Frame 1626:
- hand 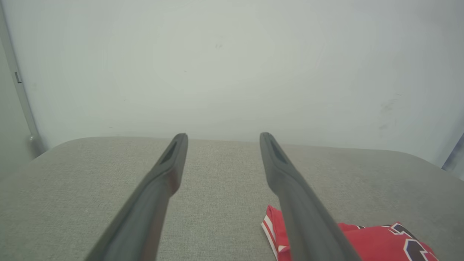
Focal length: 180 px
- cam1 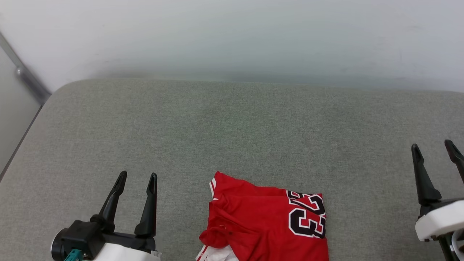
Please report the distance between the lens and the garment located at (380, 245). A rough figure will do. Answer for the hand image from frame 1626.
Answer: about 0.21 meters
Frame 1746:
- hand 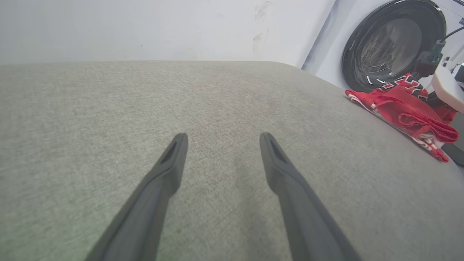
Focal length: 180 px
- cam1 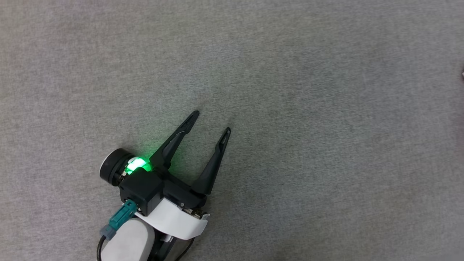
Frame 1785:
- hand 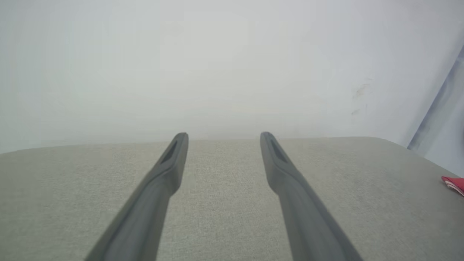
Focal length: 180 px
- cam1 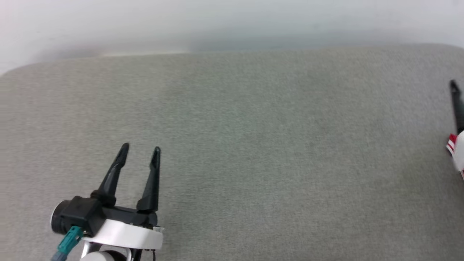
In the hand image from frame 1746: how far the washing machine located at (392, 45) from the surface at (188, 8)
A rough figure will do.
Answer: about 1.04 meters
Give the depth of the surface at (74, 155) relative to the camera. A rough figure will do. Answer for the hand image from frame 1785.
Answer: about 0.35 meters
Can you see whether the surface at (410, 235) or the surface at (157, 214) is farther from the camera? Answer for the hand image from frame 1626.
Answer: the surface at (410, 235)
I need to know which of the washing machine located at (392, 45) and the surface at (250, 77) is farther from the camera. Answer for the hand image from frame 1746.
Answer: the washing machine located at (392, 45)
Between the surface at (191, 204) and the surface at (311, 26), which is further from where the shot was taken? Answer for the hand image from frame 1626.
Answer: the surface at (311, 26)
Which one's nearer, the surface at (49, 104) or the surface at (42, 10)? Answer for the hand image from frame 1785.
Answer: the surface at (42, 10)
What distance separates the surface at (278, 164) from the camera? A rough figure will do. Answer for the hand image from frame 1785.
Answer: about 0.08 meters
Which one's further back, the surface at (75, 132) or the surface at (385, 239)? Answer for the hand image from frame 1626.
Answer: the surface at (75, 132)
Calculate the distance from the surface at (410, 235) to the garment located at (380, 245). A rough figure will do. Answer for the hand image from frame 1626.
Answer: about 0.05 meters
